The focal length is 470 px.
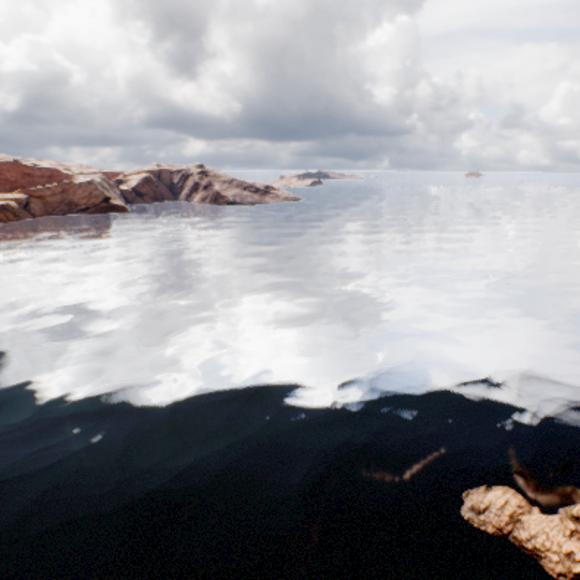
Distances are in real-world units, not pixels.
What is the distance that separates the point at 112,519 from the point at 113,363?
14972 millimetres

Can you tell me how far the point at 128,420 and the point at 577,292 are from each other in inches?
1592

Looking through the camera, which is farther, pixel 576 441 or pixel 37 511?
pixel 576 441

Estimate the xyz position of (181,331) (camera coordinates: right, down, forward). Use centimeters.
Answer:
(-789, 316, 3656)

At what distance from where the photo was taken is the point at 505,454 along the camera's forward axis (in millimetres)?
19232

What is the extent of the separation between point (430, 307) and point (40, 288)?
38.4m

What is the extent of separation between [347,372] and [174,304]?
20671 mm

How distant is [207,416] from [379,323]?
16.8 meters

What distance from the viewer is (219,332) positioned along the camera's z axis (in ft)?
118

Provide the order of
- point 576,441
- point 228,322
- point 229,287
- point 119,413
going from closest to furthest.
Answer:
point 576,441 → point 119,413 → point 228,322 → point 229,287

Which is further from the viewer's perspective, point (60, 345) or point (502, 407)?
point (60, 345)

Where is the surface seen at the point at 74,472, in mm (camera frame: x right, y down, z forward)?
(-8748, 7570, 20422)

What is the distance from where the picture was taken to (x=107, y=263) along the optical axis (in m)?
61.3

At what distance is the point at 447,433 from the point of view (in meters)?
21.1

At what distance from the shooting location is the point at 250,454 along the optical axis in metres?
20.7

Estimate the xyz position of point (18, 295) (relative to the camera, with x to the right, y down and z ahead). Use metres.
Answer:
(-25.16, 0.69, 48.12)

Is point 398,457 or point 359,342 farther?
point 359,342

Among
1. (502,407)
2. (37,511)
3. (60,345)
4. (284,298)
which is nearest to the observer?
(37,511)

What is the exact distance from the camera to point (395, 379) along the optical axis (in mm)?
26813

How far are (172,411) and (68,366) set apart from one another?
10.1 metres

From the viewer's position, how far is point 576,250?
2442 inches

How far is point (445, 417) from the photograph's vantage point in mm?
22482

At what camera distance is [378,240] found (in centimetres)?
7413
